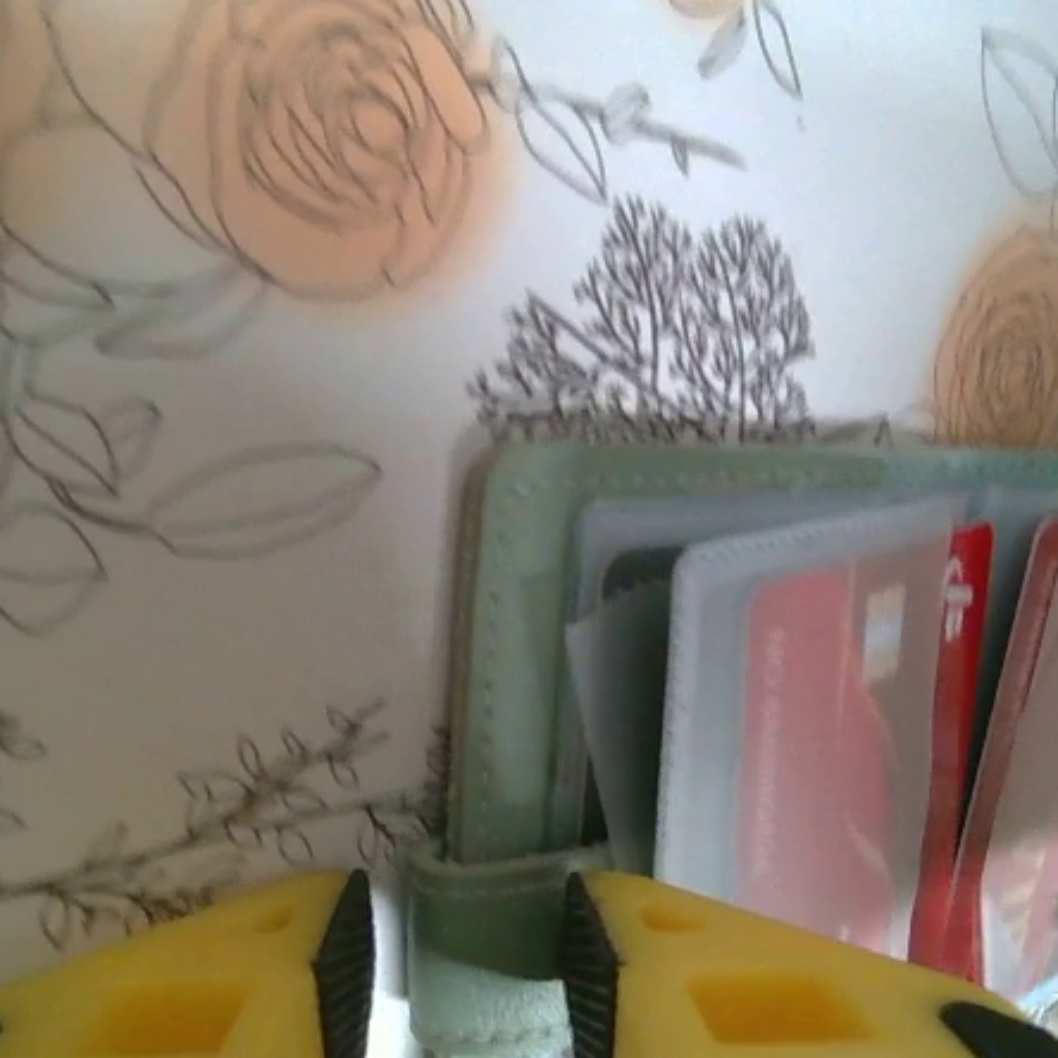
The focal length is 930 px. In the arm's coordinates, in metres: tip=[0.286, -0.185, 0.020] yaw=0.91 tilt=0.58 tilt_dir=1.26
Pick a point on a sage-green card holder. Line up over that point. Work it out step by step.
Sage-green card holder: pixel (482, 904)
Where the gripper would land: (469, 913)
Error right in the picture: about 0.002 m
Error up in the picture: about 0.001 m
Picture right, in the arm's axes = (cos(yaw), sin(yaw)) = (cos(0.91), sin(0.91)) = (0.614, 0.790)
Picture up, in the arm's axes = (-sin(yaw), cos(yaw)) = (-0.790, 0.614)
Move = error right * picture right + error up * picture up = 0.002 * (0.614, 0.790) + 0.001 * (-0.790, 0.614) = (0.000, 0.002) m
Target = tip + move = (0.286, -0.185) + (0.000, 0.002) = (0.286, -0.183) m
Distance to move = sqrt(0.000^2 + 0.002^2) = 0.002 m
Lined up before moving (within 0.02 m)? 0.002 < 0.02, so yes
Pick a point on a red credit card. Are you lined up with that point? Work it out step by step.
Red credit card: pixel (963, 606)
Where the gripper would land: (469, 913)
Error right in the picture: about 0.070 m
Error up in the picture: about 0.022 m
Picture right, in the arm's axes = (cos(yaw), sin(yaw)) = (cos(0.91), sin(0.91)) = (0.614, 0.790)
Picture up, in the arm's axes = (-sin(yaw), cos(yaw)) = (-0.790, 0.614)
Move = error right * picture right + error up * picture up = 0.070 * (0.614, 0.790) + 0.022 * (-0.790, 0.614) = (0.026, 0.069) m
Target = tip + move = (0.286, -0.185) + (0.026, 0.069) = (0.312, -0.116) m
Distance to move = sqrt(0.026^2 + 0.069^2) = 0.074 m
Lined up (within 0.02 m)? 0.074 >= 0.02, so no
